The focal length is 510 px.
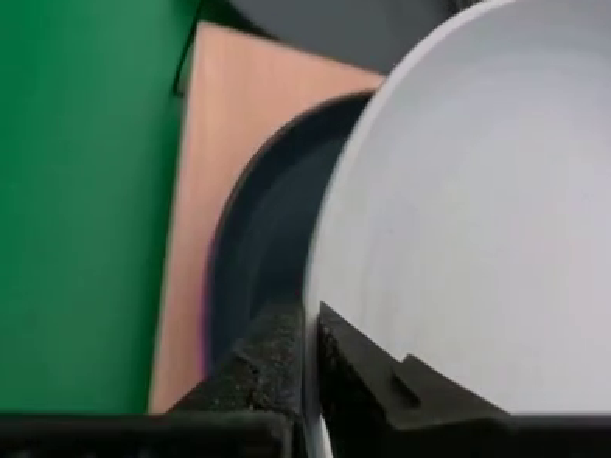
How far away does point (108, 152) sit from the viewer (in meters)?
0.222

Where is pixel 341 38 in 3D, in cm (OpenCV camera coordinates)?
(2.1, -11.8, 31.3)

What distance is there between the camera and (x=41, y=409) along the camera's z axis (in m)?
0.171

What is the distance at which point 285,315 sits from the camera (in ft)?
0.302

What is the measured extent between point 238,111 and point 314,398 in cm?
14.5

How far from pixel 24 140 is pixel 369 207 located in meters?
0.163

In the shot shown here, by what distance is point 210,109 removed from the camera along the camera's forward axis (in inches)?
8.07

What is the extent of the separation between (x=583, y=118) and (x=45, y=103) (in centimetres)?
21.1

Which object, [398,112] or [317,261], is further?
[398,112]

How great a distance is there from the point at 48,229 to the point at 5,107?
0.203 ft

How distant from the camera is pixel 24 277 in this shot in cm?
18.5

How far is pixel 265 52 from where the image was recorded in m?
0.229

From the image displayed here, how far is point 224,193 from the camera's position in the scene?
0.192 metres

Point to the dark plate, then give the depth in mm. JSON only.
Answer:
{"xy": [261, 236], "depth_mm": 181}

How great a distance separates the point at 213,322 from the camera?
15.7 cm

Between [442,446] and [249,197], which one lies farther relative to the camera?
[249,197]

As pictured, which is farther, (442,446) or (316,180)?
(316,180)

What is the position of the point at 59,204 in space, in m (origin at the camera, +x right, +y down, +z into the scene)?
(-0.105, -0.011, 0.203)
